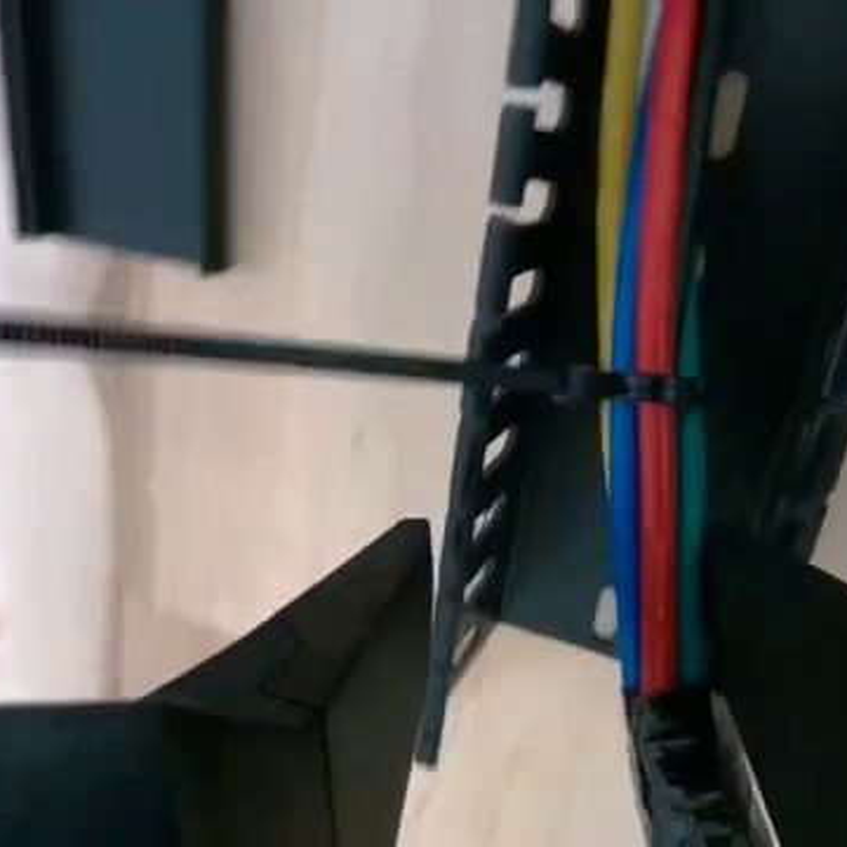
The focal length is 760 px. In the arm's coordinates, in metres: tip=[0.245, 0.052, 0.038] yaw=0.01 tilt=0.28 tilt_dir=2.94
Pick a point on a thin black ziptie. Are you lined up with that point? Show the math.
Thin black ziptie: at (605, 384)
Spot straight below the gripper: (620, 467)
Error right in the image ≈ 0.003 m
Error up in the image ≈ 0.027 m
Image right, in the arm's axes = (cos(yaw), sin(yaw)) = (cos(0.01), sin(0.01)) = (1.000, 0.010)
Image up, in the arm's axes = (-sin(yaw), cos(yaw)) = (-0.010, 1.000)
Move = error right × image right + error up × image up = 0.003 × (1.000, 0.010) + 0.027 × (-0.010, 1.000) = (0.003, 0.027) m
Goal = tip + move = (0.245, 0.052) + (0.003, 0.027) = (0.248, 0.079) m
Distance to move = √(0.003² + 0.027²) = 0.027 m
Lined up (within 0.02 m)? 0.027 ≥ 0.02, so no
